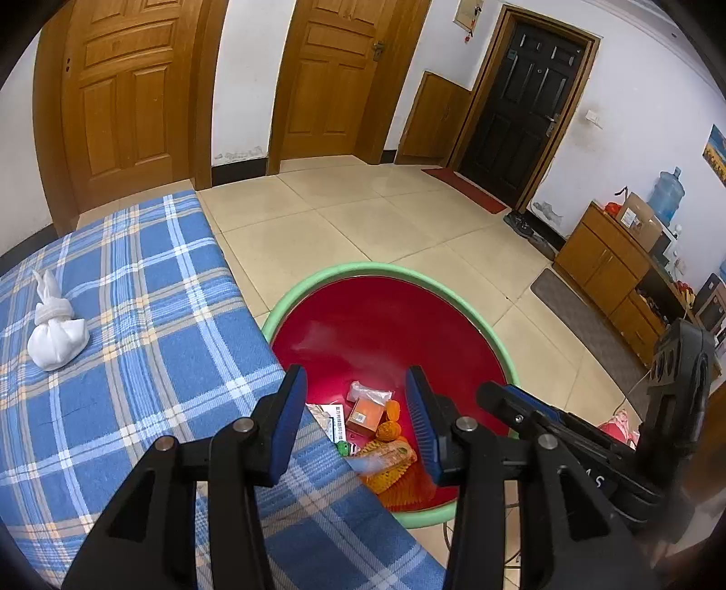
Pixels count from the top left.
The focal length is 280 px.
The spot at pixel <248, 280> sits 37.6 in from the camera.
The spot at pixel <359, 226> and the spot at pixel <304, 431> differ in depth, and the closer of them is the spot at pixel <304, 431>.
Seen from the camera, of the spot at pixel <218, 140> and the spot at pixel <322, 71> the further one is the spot at pixel <322, 71>.
